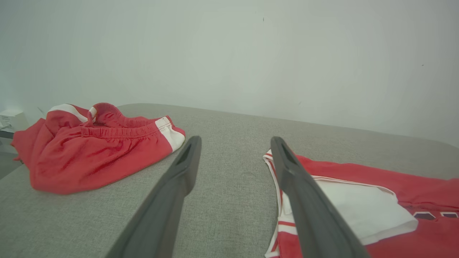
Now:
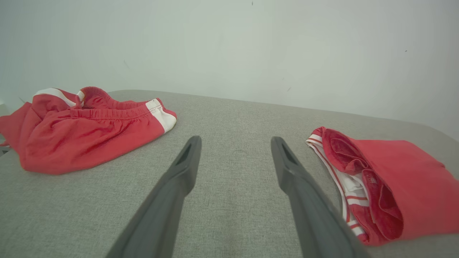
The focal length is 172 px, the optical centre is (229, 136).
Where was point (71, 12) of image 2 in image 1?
[88, 27]
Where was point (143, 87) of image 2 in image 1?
[154, 100]
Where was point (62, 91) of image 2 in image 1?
[75, 107]
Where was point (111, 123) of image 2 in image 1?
[120, 142]
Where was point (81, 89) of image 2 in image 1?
[94, 105]
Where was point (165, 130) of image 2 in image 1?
[173, 149]
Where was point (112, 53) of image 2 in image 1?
[125, 66]
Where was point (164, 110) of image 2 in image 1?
[173, 128]
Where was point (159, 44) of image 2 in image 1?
[171, 58]
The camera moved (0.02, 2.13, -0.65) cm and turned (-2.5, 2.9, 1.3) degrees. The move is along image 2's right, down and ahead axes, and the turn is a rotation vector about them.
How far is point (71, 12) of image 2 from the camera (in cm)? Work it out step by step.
In image 1: (88, 27)
Lens distortion: too large to triangulate
Depth by eye ≈ 49.6 cm
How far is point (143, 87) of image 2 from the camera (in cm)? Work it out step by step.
In image 1: (154, 100)
Lens distortion: small
Without the rotation = (154, 100) rotated by (2.5, -2.9, -1.3) degrees = (142, 93)
Parallax in y = 93 - 87 = 6 px, too small to triangulate
Depth by eye ≈ 62.0 cm
